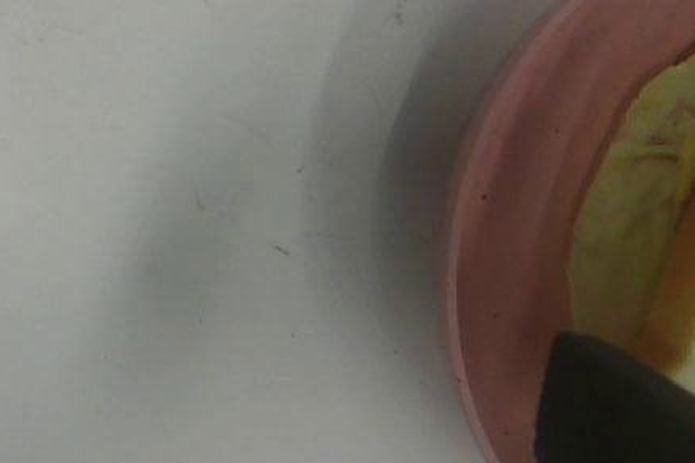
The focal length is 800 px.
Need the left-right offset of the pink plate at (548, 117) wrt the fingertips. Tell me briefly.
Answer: Roughly 98 mm right for the pink plate.
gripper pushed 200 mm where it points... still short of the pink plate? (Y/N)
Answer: N.
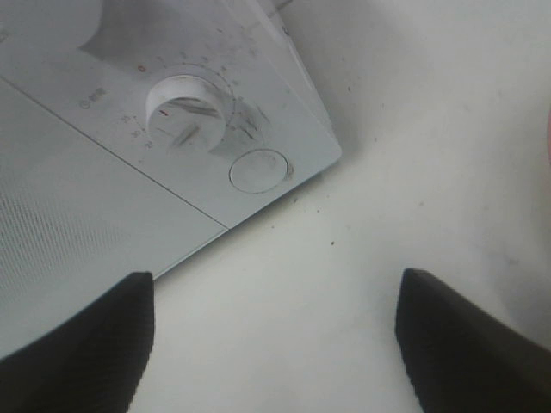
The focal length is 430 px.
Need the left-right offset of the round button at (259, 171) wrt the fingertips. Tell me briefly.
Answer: Roughly 7 mm left for the round button at (259, 171).
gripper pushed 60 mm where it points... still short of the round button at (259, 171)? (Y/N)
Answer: Y.
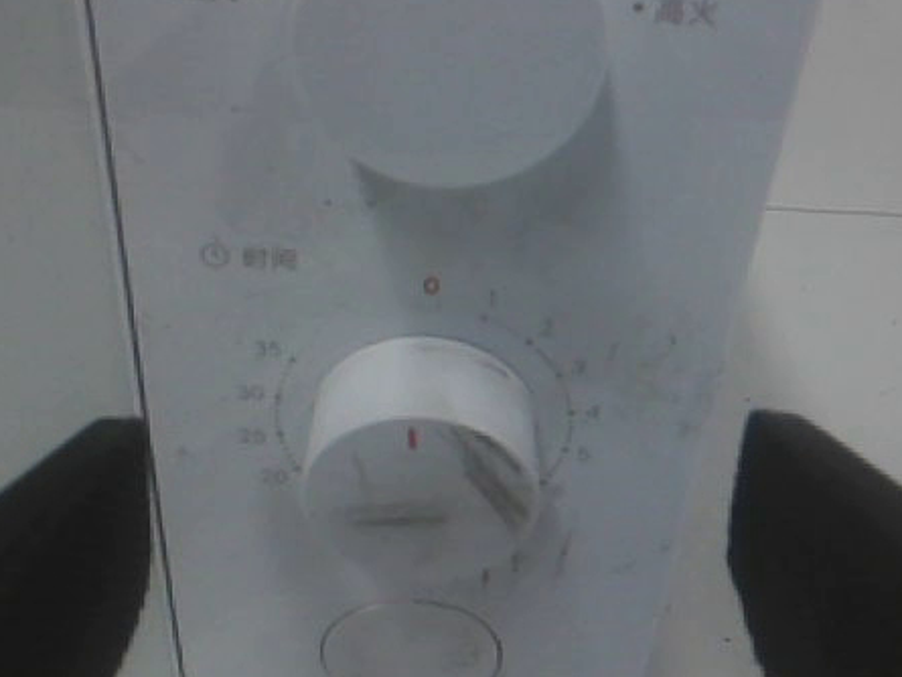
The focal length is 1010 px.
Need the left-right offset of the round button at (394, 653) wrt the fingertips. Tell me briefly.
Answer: Roughly 8 mm left for the round button at (394, 653).
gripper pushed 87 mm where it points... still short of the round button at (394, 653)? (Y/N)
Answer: N.
